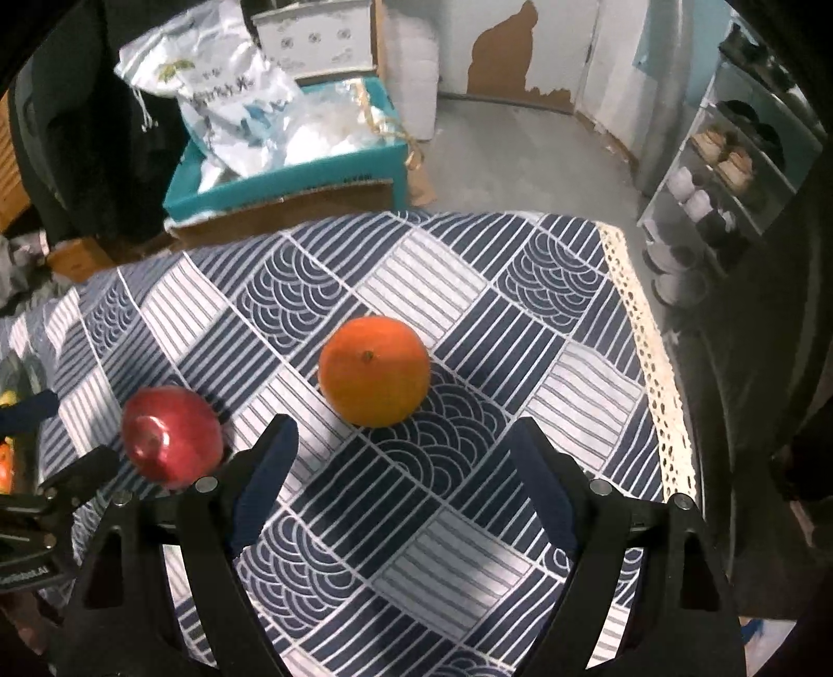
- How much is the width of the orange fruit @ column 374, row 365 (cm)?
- 6.2 cm.
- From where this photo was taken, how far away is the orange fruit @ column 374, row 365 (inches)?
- 6.6 in.
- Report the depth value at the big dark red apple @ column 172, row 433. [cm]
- 14.7 cm.
